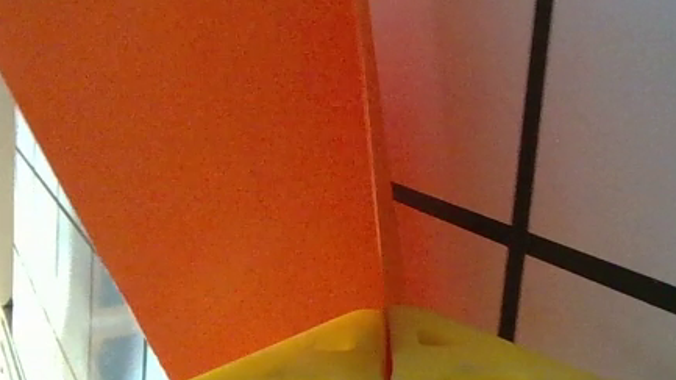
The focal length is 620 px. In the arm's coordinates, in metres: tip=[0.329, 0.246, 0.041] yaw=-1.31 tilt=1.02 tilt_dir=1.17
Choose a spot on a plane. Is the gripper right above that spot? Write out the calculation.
Plane: pixel (216, 91)
Spot straight below the gripper: (513, 311)
Gap right in the image ≈ -0.043 m
Gap up in the image ≈ 0.043 m
Image right, in the arm's axes = (cos(yaw), sin(yaw)) = (cos(-1.31), sin(-1.31)) = (0.258, -0.966)
Image up, in the arm's axes = (-sin(yaw), cos(yaw)) = (0.966, 0.258)
Move = gap right × image right + gap up × image up = -0.043 × (0.258, -0.966) + 0.043 × (0.966, 0.258) = (0.030, 0.053) m
Goal = tip + move = (0.329, 0.246) + (0.030, 0.053) = (0.359, 0.299) m
Length of the move = √(0.030² + 0.053²) = 0.061 m
Lined up (within 0.02 m)? 0.061 ≥ 0.02, so no
